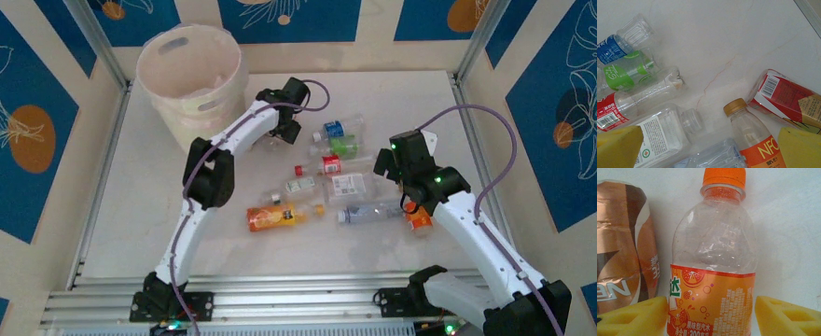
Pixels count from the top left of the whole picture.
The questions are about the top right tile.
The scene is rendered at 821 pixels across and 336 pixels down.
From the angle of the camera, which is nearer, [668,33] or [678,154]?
[678,154]

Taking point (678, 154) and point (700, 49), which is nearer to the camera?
point (678, 154)

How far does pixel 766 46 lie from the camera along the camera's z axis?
11.76 inches

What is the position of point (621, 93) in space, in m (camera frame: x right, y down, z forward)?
(-0.156, 0.016, 0.243)

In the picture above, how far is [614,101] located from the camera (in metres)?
0.231

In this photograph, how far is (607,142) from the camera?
2.72 inches

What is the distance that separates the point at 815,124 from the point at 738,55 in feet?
0.595

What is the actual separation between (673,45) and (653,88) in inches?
4.79

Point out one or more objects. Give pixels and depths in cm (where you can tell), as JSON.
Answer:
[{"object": "NFC bottle", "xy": [751, 133], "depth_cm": 21.4}, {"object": "red carton-like pack", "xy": [787, 96], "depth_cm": 20.3}, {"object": "clear white-label bottle", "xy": [658, 134]}]

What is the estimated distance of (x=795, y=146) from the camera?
0.077 metres

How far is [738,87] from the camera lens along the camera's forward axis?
0.279 m

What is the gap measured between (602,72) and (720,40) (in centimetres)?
24.6

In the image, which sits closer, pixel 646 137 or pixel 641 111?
pixel 646 137

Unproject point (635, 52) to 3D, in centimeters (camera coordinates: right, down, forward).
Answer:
(-13.7, -6.1, 25.8)

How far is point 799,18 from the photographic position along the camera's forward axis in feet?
1.017

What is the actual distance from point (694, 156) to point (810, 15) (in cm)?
39.4

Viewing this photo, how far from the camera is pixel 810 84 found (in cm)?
26.7

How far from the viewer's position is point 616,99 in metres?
0.233
